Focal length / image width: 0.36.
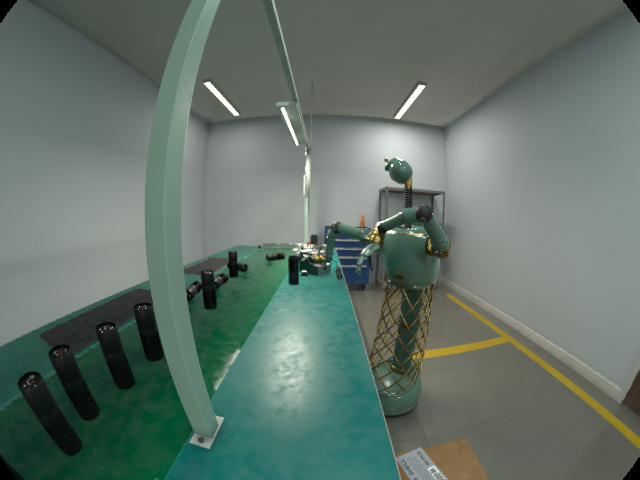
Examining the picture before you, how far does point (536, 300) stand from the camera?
1587 mm

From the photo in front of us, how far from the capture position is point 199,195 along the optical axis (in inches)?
144.63

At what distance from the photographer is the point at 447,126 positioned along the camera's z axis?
342.3 centimetres

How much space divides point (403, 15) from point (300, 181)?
2.882 m

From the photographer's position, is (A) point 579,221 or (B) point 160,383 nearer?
(B) point 160,383

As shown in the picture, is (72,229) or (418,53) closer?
(72,229)

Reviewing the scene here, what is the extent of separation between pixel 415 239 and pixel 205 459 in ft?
3.390

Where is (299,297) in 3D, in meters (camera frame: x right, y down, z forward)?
(-0.101, 0.284, 1.124)

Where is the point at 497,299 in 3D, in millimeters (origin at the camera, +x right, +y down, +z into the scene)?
(2220, 744, 2255)

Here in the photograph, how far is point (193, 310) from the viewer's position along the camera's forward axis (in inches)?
34.42

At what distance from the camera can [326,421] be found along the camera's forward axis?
0.374 meters

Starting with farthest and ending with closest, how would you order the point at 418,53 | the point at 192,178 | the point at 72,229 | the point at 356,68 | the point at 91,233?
the point at 192,178, the point at 356,68, the point at 418,53, the point at 91,233, the point at 72,229

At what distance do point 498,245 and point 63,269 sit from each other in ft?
15.085

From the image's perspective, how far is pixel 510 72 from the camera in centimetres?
148.2

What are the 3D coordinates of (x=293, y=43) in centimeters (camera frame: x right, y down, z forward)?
(-26.3, -195.0, 172.2)

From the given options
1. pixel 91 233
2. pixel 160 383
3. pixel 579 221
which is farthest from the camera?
pixel 91 233

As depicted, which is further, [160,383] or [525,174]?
[525,174]

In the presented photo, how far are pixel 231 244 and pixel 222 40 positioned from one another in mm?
3158

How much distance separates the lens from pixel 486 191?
254.8cm

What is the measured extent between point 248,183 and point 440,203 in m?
3.373

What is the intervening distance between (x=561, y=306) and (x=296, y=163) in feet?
13.276

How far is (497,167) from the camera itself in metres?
2.258

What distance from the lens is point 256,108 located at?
327.6 cm
